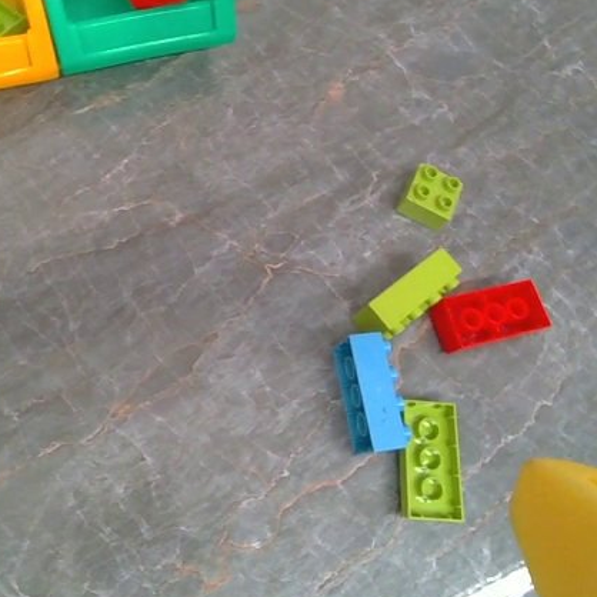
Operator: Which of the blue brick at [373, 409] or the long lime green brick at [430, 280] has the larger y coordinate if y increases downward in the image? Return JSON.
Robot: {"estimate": "the blue brick"}
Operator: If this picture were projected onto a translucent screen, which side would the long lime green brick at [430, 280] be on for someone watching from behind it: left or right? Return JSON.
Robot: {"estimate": "left"}
